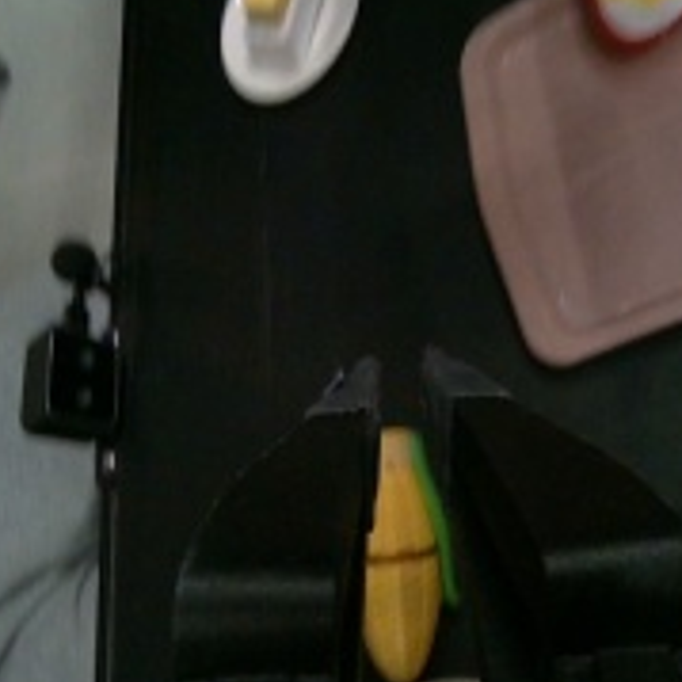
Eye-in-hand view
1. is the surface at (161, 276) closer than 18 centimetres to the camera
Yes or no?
No.
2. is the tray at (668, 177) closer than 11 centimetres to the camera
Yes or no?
No.
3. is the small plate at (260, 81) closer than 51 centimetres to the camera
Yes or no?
Yes.
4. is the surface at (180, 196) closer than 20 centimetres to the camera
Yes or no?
No.
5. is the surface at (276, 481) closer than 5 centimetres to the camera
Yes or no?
No.
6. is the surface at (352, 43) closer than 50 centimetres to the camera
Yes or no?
Yes.
